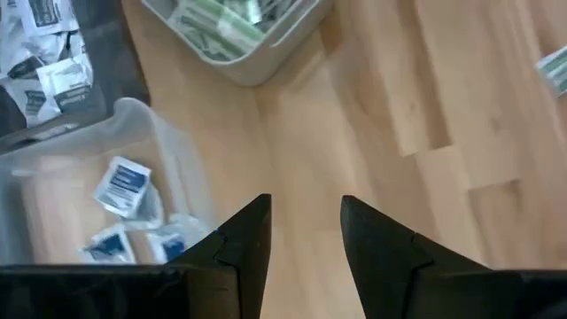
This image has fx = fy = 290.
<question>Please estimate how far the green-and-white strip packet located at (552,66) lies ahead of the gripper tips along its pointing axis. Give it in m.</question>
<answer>0.156 m</answer>
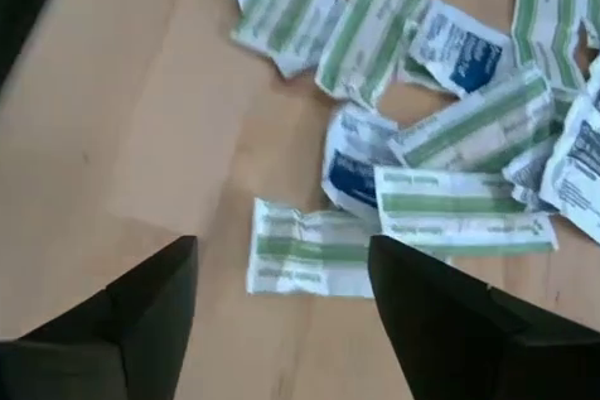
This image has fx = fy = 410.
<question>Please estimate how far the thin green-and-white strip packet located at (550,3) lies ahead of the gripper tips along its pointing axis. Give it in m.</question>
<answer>0.140 m</answer>
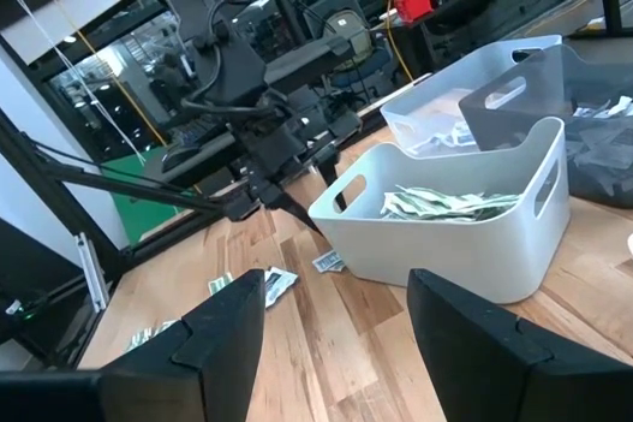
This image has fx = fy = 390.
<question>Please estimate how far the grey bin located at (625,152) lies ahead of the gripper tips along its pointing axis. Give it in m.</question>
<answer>0.190 m</answer>
